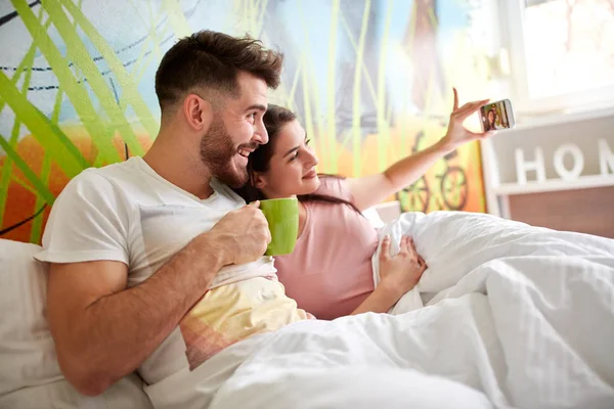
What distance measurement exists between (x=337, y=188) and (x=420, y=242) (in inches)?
13.3

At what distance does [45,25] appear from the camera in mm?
1105

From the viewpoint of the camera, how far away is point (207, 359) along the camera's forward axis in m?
0.83

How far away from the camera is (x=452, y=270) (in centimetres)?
103

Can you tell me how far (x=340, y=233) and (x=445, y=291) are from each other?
1.28ft

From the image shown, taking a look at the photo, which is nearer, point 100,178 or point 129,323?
point 129,323

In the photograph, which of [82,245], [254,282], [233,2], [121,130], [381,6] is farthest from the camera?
[381,6]

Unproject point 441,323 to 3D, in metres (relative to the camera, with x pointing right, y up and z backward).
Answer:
(0.21, -0.18, -0.76)

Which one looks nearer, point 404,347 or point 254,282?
point 404,347

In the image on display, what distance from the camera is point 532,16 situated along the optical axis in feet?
8.00

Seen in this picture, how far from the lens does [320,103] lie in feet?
5.90

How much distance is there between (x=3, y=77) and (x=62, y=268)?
51cm

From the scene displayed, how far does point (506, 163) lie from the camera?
246cm

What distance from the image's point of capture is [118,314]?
2.47 ft

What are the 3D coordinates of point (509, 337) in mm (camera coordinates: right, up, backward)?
(281, -186, -685)

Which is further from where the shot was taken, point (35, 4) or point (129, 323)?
point (35, 4)

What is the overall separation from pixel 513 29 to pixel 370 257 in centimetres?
178

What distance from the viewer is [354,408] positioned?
0.52 meters

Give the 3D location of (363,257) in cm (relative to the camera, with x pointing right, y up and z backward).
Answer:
(15, -14, -130)

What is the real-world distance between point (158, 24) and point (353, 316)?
95 centimetres

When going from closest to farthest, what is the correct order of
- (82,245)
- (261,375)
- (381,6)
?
(261,375), (82,245), (381,6)

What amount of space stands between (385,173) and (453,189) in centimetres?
84

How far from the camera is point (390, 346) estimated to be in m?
0.75
